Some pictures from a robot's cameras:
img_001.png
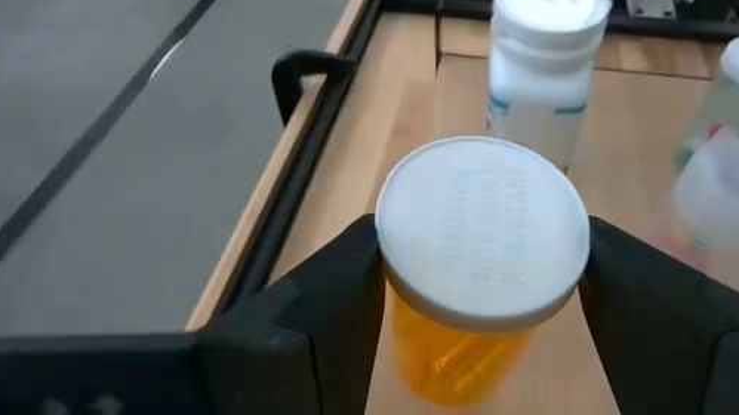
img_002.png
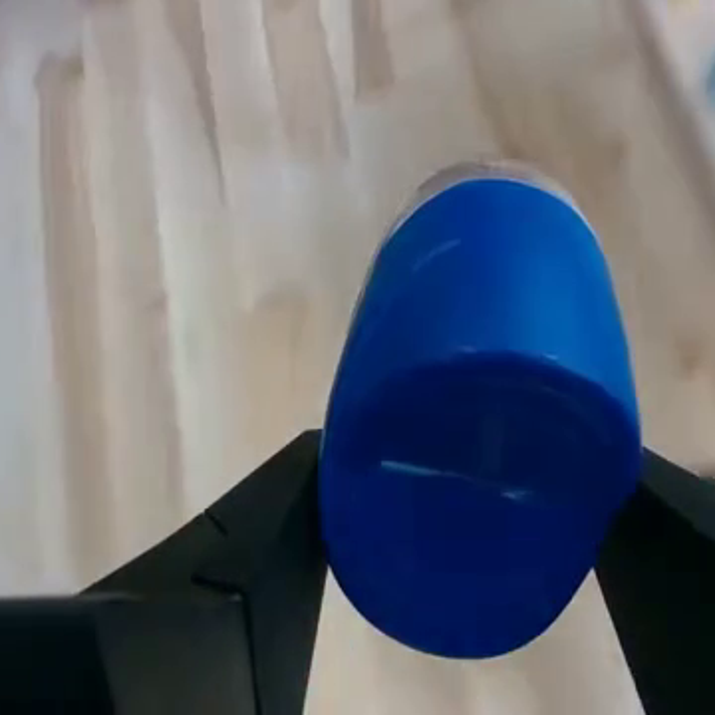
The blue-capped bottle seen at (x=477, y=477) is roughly 39 millimeters across.
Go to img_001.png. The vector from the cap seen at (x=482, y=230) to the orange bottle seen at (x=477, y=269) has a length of 9 millimeters.
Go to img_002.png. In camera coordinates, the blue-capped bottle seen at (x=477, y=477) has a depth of 77 millimeters.
